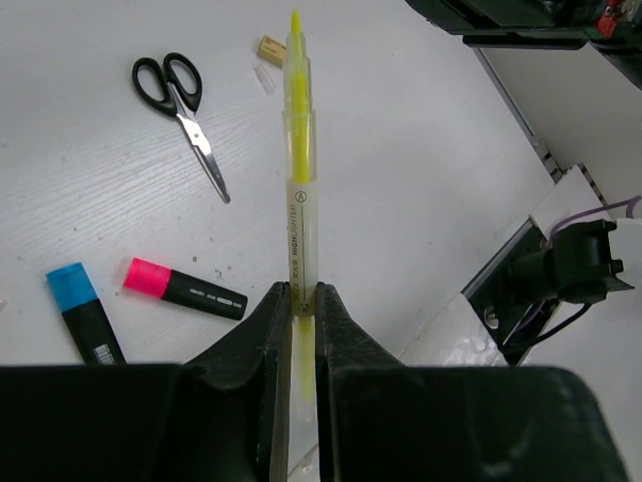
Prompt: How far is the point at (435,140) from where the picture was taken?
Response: 57 centimeters

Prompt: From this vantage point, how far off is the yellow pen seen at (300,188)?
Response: 12 centimeters

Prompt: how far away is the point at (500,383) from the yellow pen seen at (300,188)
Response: 10 centimeters

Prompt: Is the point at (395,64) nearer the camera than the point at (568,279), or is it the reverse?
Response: The point at (568,279)

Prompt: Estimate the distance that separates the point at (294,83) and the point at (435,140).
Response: 50 centimeters

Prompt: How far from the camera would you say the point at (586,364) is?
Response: 60 centimeters

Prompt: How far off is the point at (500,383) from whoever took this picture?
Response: 3 centimeters

